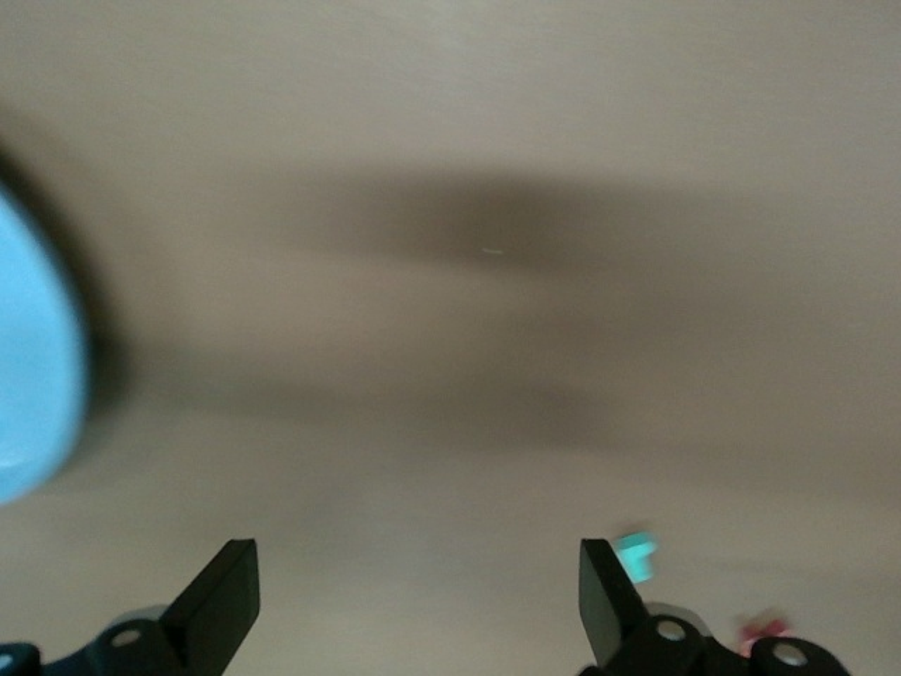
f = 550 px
### Still short of the blue plate at 42,324 after the jaws advance 6 inches straight ahead?
Options: No | Yes
No

### How much left-right adjustment before the fingers are lined up with the blue plate at 42,324?
Options: 6.4 inches to the right | 6.4 inches to the left
6.4 inches to the left

